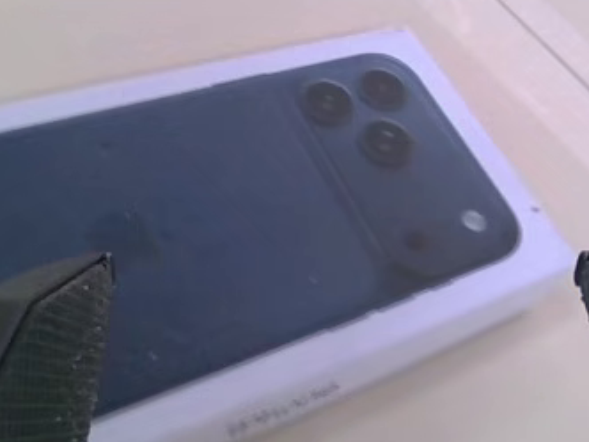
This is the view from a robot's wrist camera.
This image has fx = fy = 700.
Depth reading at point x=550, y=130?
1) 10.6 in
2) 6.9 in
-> 1) 10.6 in
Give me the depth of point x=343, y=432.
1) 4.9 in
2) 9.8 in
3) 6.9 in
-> 3) 6.9 in
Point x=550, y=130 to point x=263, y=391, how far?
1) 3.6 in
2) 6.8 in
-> 2) 6.8 in
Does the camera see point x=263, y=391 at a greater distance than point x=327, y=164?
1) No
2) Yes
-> 1) No
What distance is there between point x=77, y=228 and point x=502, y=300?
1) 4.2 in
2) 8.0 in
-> 1) 4.2 in
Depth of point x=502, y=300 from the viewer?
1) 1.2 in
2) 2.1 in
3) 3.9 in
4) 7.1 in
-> 4) 7.1 in
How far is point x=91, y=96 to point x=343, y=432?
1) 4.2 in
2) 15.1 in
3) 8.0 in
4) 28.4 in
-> 1) 4.2 in
